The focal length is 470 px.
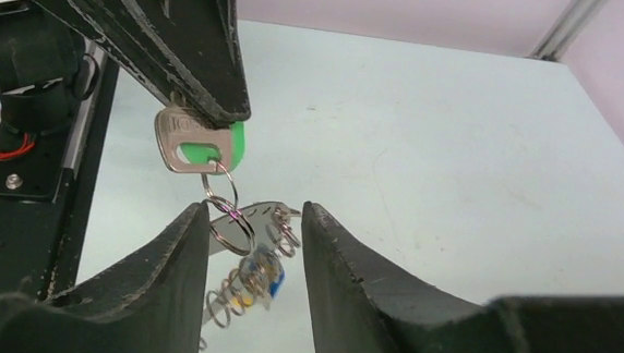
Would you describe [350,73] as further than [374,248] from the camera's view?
Yes

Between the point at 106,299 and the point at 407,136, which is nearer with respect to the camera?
the point at 106,299

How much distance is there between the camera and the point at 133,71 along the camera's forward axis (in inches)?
5.19

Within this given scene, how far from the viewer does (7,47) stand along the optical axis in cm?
34.3

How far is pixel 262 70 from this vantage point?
2.011ft

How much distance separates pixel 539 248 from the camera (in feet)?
1.803

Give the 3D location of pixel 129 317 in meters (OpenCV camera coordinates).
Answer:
(-0.024, 0.018, 0.059)

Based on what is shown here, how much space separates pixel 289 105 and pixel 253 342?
297 mm

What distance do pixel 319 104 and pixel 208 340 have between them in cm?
32.7

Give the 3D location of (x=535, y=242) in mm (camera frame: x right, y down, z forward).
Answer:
(245, 73, 554)

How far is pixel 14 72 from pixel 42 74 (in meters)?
0.022

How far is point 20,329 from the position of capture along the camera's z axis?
3.6 cm

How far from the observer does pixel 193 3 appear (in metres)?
0.136

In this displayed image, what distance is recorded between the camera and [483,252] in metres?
0.526

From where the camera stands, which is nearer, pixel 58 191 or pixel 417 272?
pixel 58 191

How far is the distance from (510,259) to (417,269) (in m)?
0.113

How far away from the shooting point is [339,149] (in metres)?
0.562

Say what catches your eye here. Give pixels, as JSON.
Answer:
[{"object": "small split ring", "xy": [230, 228]}]
